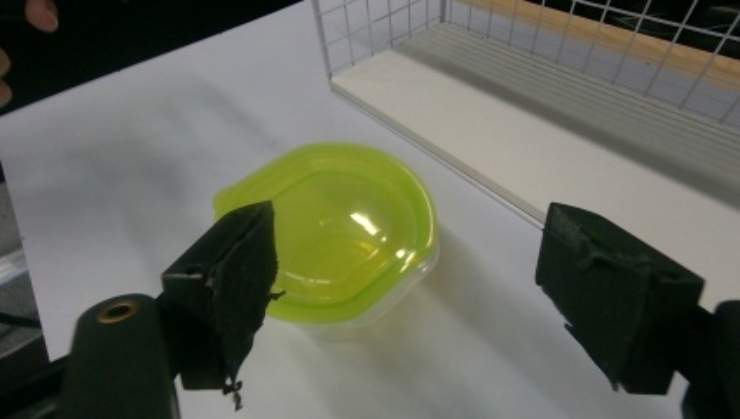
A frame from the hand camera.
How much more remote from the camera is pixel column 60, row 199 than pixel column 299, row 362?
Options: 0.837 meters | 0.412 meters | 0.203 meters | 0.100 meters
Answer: 0.100 meters
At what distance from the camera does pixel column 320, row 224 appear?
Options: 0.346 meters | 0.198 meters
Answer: 0.198 meters
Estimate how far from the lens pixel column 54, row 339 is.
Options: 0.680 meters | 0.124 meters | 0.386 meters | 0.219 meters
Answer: 0.219 meters
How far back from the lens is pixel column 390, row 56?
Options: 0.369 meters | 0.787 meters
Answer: 0.369 meters
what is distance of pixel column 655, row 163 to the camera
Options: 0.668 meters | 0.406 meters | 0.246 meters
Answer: 0.246 meters
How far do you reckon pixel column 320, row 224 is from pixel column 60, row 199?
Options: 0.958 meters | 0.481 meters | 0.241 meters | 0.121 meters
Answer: 0.241 meters
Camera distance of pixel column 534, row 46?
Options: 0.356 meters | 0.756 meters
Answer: 0.356 meters
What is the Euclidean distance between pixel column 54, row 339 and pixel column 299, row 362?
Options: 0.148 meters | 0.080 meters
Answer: 0.148 meters
